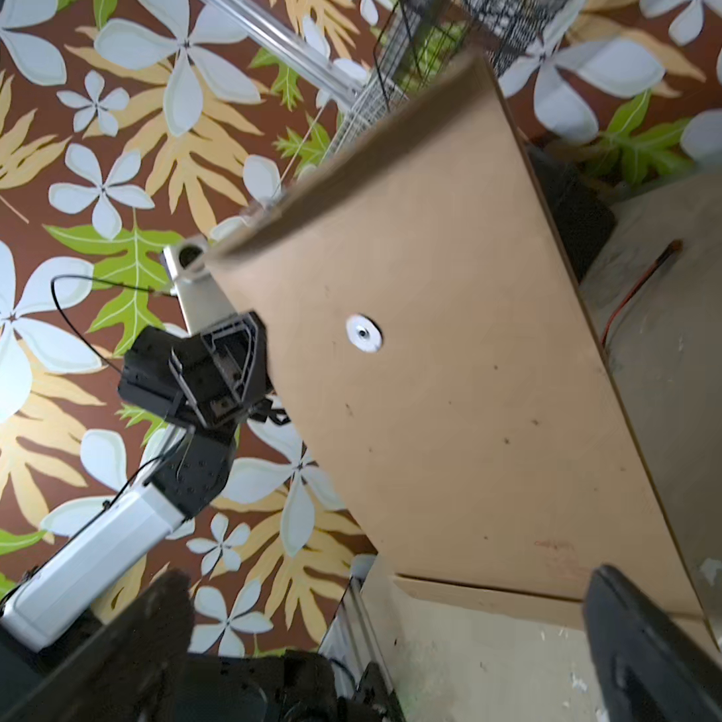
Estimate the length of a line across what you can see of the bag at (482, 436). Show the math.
Actual size ≈ 29.6 cm
Opposite edges: (339, 154), (578, 625)
Size in pixels = √((578 − 339)² + (625 − 154)²) = 528 px
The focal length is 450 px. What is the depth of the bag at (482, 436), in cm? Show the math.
Distance = focal length × actual size ÷ size in pixels = 450 × 29.6 ÷ 528 = 25.2 cm
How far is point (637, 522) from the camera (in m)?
0.22
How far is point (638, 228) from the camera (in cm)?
58.8
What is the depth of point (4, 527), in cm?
68.7
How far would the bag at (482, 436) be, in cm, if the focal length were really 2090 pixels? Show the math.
Distance = focal length × actual size ÷ size in pixels = 2090 × 29.6 ÷ 528 = 117.2 cm
